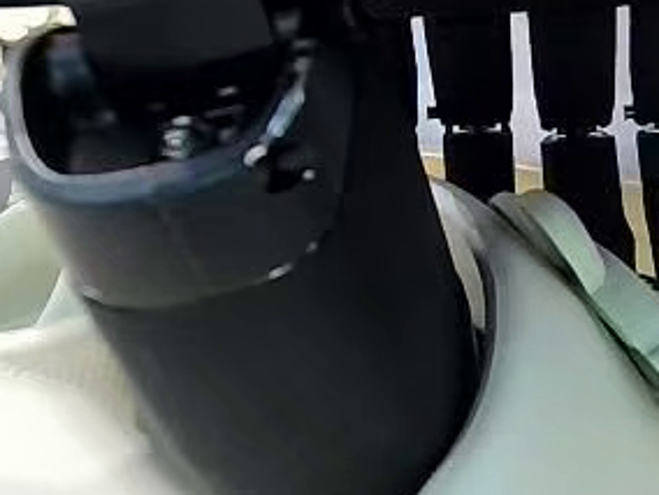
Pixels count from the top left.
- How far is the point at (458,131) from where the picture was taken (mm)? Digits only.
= 149
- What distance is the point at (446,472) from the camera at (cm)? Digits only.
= 7.3
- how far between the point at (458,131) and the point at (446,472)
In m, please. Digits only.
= 0.092
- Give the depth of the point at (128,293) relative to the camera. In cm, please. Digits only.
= 6.2
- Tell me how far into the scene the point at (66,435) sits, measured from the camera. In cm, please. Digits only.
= 11.5
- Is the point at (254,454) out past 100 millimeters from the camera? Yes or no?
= no
